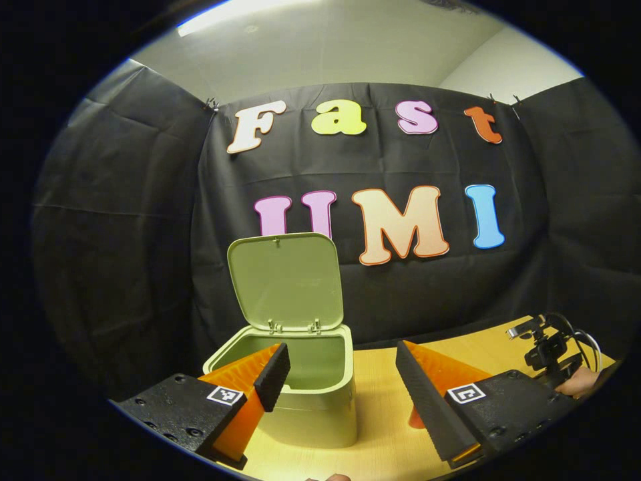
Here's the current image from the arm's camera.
The real-world distance between point column 262, row 200 and point column 483, row 259 is approximately 85.7 cm.
From where the picture was taken, point column 426, row 249 is about 65.1 cm away.
Point column 483, row 259 has a depth from the camera of 60.5 cm.
